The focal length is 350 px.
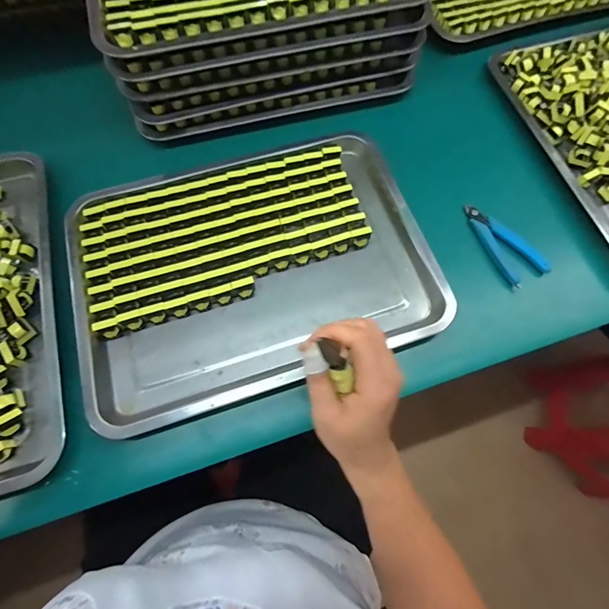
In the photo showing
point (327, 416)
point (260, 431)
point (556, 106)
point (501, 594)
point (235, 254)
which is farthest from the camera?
point (501, 594)

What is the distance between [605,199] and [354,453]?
463 millimetres

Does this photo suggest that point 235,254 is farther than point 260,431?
Yes

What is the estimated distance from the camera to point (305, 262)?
1.329 ft

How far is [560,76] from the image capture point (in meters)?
0.473

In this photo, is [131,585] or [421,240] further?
[421,240]

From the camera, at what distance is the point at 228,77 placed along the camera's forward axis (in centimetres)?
43.8

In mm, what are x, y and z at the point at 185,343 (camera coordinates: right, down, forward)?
(-131, 43, 379)

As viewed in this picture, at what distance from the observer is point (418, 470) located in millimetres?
1244

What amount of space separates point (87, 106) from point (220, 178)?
97.1cm

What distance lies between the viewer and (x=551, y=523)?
1078 mm

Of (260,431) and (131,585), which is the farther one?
(260,431)

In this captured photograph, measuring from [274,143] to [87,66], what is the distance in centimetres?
72.4

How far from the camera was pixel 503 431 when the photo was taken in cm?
119.8

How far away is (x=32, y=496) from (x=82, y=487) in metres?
0.047

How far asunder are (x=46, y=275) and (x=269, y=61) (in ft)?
1.208

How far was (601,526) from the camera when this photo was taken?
1.015 metres

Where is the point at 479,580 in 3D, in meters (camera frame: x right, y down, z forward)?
(0.555, 0.877, 1.099)

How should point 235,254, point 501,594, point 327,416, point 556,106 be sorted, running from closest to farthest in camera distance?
point 327,416
point 235,254
point 556,106
point 501,594

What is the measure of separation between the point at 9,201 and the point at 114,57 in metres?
0.228

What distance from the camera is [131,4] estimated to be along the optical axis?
0.375 meters

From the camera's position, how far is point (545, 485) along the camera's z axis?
111.7cm

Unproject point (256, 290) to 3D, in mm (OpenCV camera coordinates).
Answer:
(-56, -16, 401)
